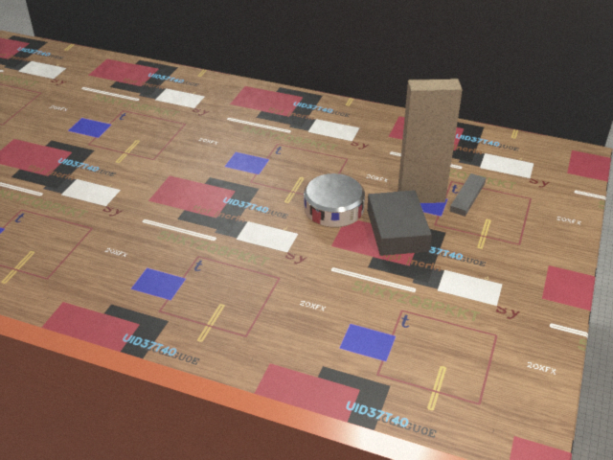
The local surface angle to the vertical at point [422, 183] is 0 degrees.
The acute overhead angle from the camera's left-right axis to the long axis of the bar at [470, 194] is 62 degrees.
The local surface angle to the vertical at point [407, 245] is 0 degrees.
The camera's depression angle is 41 degrees.
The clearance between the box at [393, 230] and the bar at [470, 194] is 1.9 inches.
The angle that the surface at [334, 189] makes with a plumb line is 90 degrees.
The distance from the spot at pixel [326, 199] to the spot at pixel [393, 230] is 4.1 inches.
